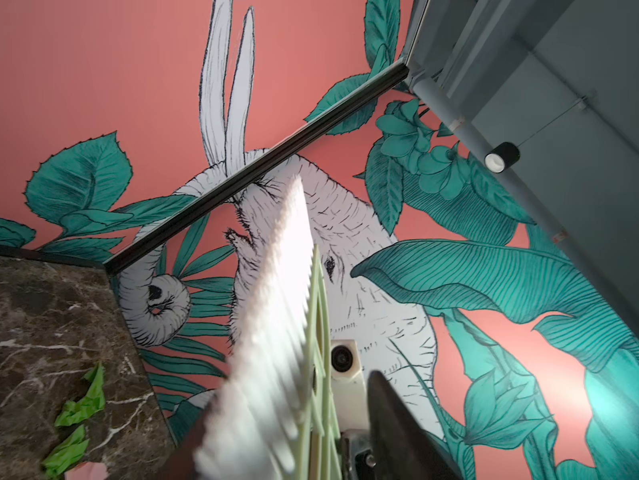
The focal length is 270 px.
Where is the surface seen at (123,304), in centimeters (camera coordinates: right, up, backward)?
(-51.6, -15.6, -67.8)

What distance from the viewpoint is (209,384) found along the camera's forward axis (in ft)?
2.086

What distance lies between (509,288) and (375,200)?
0.357 metres

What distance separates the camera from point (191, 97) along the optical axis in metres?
0.462

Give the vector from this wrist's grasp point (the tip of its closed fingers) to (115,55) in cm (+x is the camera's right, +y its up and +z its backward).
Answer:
(-27.1, 28.3, -24.6)

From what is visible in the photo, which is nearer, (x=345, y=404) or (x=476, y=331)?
(x=345, y=404)

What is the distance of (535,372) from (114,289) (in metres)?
1.018

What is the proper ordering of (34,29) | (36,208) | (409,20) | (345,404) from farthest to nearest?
1. (409,20)
2. (36,208)
3. (34,29)
4. (345,404)

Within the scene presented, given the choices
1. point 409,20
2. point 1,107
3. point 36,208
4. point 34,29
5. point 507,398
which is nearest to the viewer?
point 34,29

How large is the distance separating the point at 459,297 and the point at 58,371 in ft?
2.561

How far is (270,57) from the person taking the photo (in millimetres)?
498

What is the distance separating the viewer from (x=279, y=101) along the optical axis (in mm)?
603

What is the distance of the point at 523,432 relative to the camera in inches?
23.50

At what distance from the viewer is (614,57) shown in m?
1.643

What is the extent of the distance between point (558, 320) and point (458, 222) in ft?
0.915

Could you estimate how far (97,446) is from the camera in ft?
1.328

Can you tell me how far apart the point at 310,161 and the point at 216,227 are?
308 millimetres

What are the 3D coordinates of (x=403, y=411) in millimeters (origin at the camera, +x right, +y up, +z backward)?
(22, -43, -76)

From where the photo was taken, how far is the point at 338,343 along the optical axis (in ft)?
0.866

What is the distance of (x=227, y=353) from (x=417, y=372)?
0.444m

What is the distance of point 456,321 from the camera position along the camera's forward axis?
0.643m

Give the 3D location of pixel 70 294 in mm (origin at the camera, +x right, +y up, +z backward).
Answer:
(-488, -99, -497)

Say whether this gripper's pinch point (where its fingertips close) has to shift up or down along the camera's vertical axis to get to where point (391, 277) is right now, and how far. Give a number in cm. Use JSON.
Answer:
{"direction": "down", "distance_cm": 3.6}

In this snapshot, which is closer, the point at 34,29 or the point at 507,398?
the point at 34,29

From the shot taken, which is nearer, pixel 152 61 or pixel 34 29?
pixel 34 29

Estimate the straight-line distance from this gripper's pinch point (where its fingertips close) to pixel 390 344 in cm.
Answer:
59.8

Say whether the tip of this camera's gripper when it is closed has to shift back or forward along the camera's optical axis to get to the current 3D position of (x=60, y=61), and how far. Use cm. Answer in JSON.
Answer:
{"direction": "forward", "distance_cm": 21.3}
